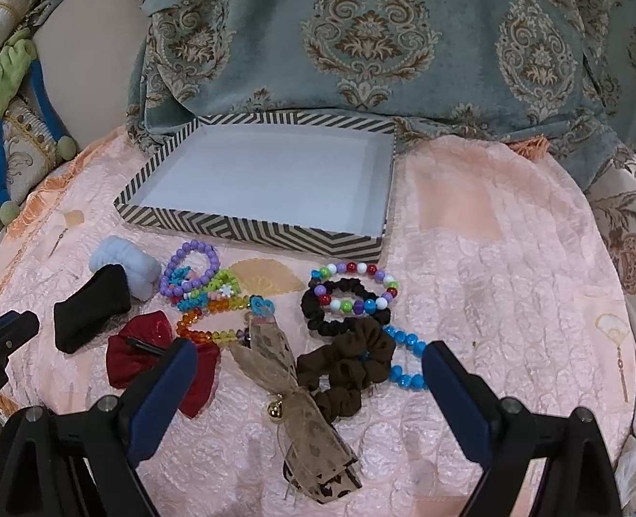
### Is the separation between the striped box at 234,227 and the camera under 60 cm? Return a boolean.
True

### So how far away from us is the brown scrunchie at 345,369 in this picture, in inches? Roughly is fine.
About 7 in.

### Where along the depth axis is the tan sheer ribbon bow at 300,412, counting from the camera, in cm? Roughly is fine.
About 16 cm.

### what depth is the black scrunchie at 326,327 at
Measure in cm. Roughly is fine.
About 22 cm.

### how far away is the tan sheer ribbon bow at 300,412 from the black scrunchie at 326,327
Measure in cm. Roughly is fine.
About 7 cm.

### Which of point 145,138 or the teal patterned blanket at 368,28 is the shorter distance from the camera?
The teal patterned blanket at 368,28.

